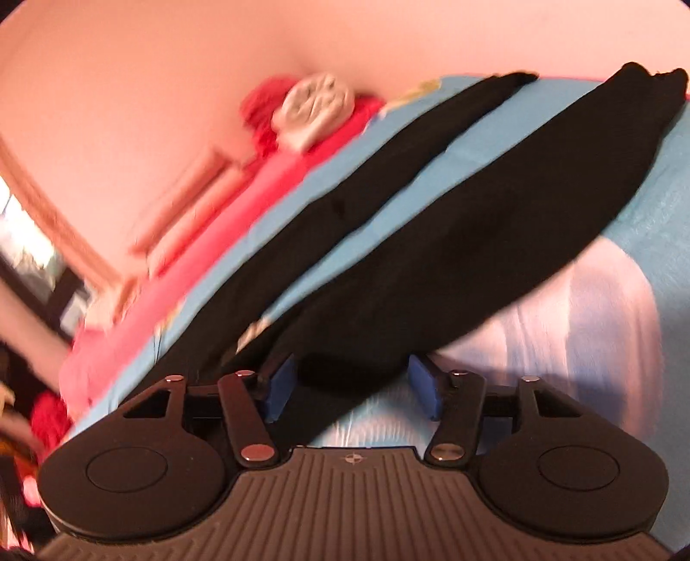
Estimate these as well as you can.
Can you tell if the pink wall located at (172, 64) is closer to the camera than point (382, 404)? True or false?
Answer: false
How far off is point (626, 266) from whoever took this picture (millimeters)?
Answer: 114 millimeters
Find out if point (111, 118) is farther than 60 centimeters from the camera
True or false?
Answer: true
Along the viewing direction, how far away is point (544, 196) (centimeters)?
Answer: 17.0 centimeters
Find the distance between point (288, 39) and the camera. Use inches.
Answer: 45.3 inches
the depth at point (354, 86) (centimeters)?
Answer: 102.7 centimeters
